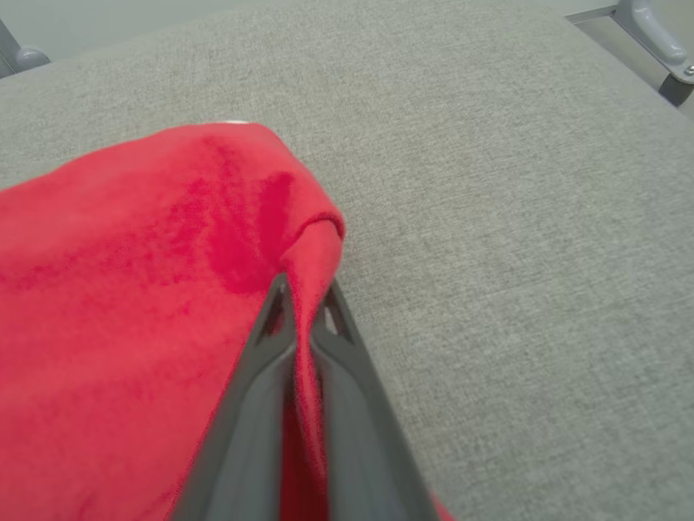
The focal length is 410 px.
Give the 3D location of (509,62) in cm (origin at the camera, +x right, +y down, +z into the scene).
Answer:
(8.8, -10.8, 23.3)

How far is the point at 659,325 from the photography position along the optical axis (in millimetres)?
150

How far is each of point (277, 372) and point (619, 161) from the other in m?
0.187

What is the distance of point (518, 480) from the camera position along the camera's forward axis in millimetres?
123

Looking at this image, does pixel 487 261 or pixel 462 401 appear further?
pixel 487 261

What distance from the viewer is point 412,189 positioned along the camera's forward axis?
177 millimetres

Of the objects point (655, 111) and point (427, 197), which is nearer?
point (427, 197)

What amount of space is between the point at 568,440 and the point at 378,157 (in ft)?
0.409

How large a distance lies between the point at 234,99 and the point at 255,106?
0.55 inches

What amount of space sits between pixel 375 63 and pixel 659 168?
0.142 m

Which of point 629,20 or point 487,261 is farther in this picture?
point 629,20

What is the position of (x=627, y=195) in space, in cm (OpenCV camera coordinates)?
(11.3, -2.6, 18.1)

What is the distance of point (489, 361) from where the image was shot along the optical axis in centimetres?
14.0

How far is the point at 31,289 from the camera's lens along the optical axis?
13.4 centimetres

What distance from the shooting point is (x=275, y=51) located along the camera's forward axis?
0.782 feet

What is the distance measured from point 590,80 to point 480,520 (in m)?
0.217

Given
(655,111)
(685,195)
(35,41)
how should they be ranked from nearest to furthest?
(685,195), (655,111), (35,41)

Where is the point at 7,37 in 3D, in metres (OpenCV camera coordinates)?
(-0.442, -0.293, 0.463)

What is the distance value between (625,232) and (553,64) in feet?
0.377

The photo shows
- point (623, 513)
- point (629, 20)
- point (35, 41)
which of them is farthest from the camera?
point (629, 20)

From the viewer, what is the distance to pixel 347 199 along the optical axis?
0.174 meters

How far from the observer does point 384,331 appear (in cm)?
14.4

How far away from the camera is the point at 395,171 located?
183 millimetres
